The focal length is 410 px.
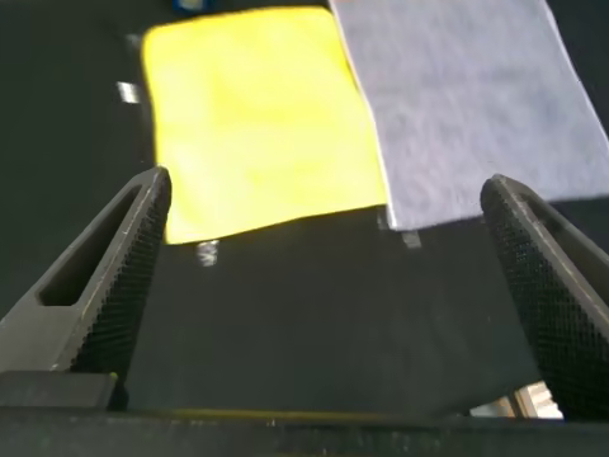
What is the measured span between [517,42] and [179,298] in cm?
56.0

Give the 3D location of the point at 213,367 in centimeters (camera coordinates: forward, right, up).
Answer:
(40.0, -9.0, -13.7)

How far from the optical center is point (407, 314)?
1.478 feet

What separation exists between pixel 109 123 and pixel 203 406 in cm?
32.5

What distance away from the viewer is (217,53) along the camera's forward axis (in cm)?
48.8

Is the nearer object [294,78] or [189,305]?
[189,305]

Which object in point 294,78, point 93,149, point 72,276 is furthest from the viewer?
point 294,78

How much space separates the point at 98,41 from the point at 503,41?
0.533m

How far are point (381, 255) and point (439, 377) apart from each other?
0.141 m

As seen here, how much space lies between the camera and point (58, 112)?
452mm

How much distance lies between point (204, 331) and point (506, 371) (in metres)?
0.325

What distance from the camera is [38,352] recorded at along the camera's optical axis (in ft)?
0.214

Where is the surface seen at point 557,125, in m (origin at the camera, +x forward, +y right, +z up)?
(0.554, 0.335, 0.137)

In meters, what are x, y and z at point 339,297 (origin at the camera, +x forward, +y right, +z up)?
(0.443, 0.037, -0.074)

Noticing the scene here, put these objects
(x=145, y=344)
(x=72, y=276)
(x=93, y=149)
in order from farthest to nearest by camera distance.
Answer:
(x=93, y=149) → (x=145, y=344) → (x=72, y=276)

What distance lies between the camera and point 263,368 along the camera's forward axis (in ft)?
1.338

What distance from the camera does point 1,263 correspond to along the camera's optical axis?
39.4 cm

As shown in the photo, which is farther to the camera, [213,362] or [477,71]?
[477,71]

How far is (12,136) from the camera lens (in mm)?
434

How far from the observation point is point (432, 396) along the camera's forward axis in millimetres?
428

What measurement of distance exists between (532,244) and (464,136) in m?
0.461

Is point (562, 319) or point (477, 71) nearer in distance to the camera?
point (562, 319)

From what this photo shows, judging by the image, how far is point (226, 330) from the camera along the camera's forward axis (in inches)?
16.26
